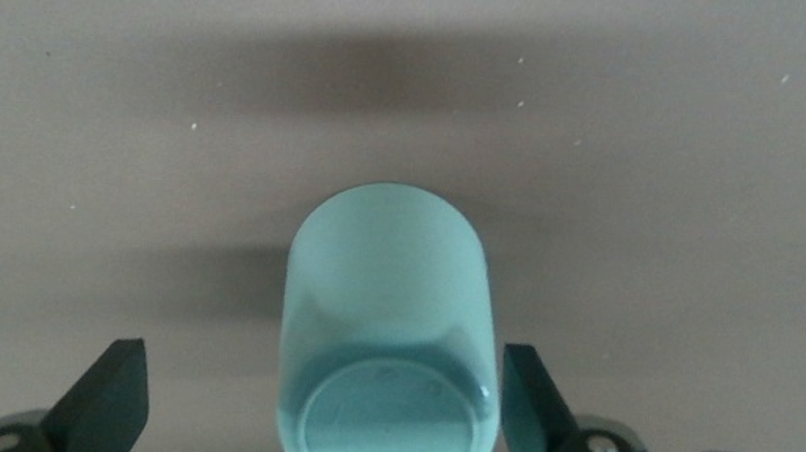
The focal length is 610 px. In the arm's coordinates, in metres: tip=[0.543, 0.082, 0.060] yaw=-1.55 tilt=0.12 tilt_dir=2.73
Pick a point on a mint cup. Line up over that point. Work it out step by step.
Mint cup: at (388, 385)
Going straight down, the gripper lands at: (330, 358)
Gap right in the picture ≈ 0.016 m
Gap up in the picture ≈ 0.005 m, after correcting for the viewing angle (in raw pixels, the point is below the landing spot)
Picture right, in the arm's axes = (cos(yaw), sin(yaw)) = (cos(-1.55), sin(-1.55)) = (0.021, -1.000)
Picture up, in the arm's axes = (-sin(yaw), cos(yaw)) = (1.000, 0.021)
Move = gap right × picture right + gap up × picture up = 0.016 × (0.021, -1.000) + 0.005 × (1.000, 0.021) = (0.005, -0.016) m
New position = tip + move = (0.543, 0.082) + (0.005, -0.016) = (0.548, 0.066) m
Length of the move = √(0.005² + (-0.016)²) = 0.017 m
Lined up to begin with (within 0.02 m)? 0.017 < 0.02, so yes
